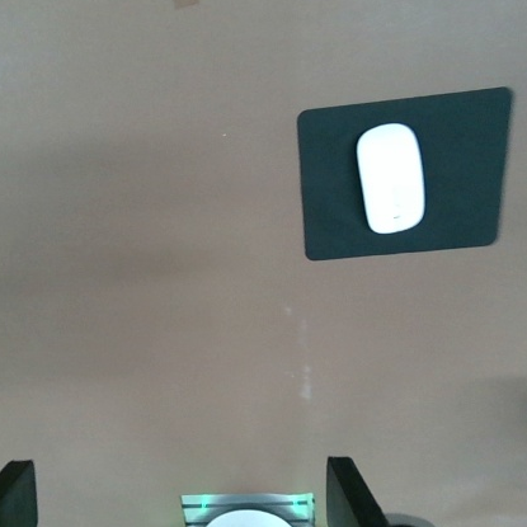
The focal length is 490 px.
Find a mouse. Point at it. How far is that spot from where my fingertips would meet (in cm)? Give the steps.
Where the fingertips would meet: pixel (183, 467), depth: about 16.4 cm
Mouse: pixel (390, 178), depth: about 49.8 cm
Ahead = object depth - fingertip depth = 49.8 - 16.4 = 33.4 cm
Right of the fingertips: about 18.9 cm
Down from the fingertips: about -16.6 cm
Straight-line distance = sqrt(ahead^2 + right^2 + down^2) = sqrt(33.4^2 + 18.9^2 + (-16.6)^2) = 41.8 cm
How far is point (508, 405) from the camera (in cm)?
62.3
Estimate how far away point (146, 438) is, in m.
0.687
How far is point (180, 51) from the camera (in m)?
0.471
